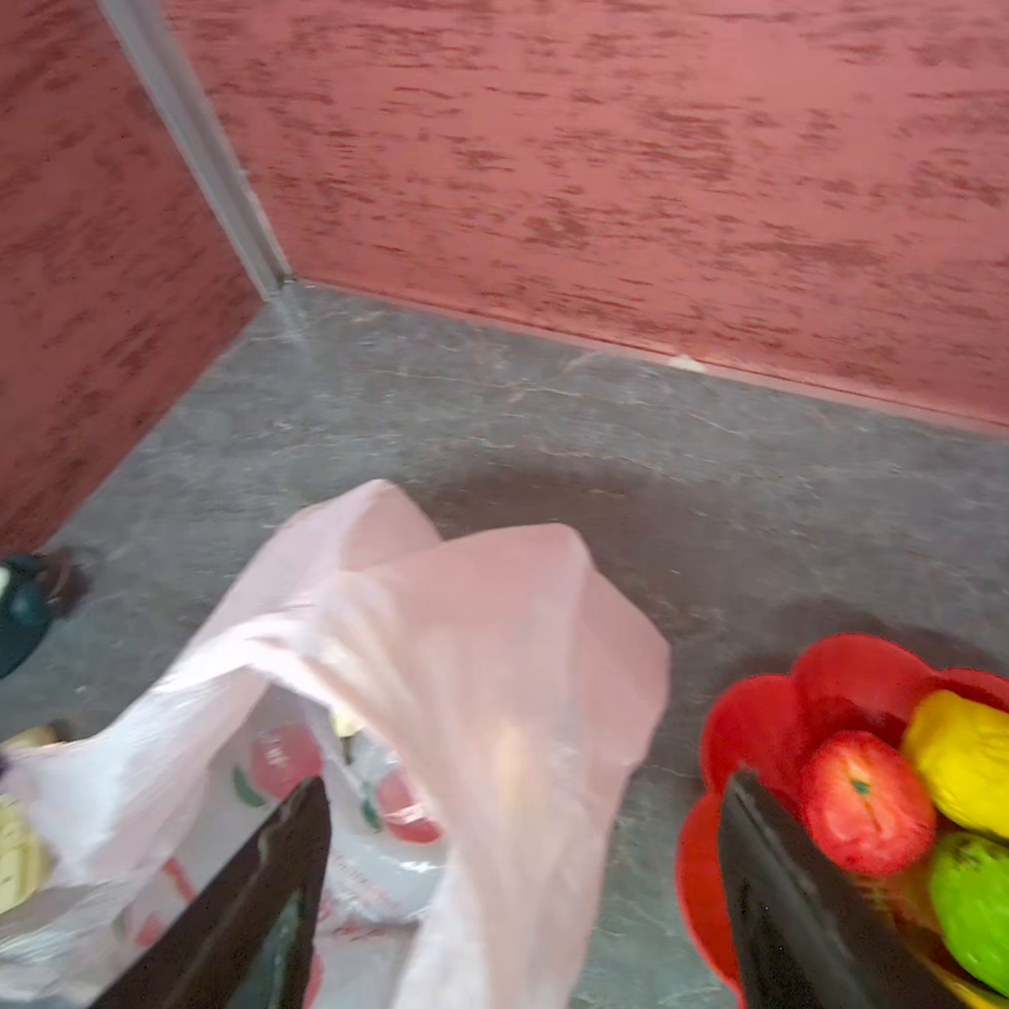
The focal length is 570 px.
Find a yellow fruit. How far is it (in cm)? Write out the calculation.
Position in the image: (989, 765)
Opposite edges: (962, 826), (1006, 713)
Span in pixels = sqrt((1006 - 962)^2 + (826 - 713)^2) = 121 px
Physical span ≈ 6.2 cm
Distance from the camera = focal length * physical span / span in pixels = 570 * 6.2 / 121 = 29.2 cm
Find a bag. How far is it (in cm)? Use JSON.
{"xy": [540, 705], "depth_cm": 24.5}
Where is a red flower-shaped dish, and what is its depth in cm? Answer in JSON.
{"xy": [854, 684], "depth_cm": 37.2}
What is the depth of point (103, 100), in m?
0.571
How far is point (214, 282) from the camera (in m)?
0.734
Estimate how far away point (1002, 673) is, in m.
0.391
